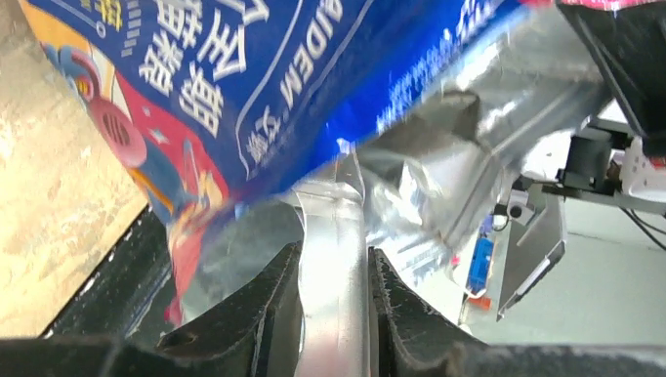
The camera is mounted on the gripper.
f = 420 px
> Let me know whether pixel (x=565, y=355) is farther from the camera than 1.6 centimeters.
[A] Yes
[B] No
[A]
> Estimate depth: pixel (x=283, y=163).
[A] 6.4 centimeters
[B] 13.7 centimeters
[B]
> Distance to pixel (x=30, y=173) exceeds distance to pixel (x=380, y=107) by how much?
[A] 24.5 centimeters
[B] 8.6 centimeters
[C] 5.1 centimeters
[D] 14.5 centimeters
[D]
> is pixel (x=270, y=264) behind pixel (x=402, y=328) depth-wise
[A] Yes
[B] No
[A]
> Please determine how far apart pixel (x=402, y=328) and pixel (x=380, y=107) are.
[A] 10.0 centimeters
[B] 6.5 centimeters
[B]
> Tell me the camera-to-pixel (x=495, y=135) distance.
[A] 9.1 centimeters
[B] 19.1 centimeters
[B]
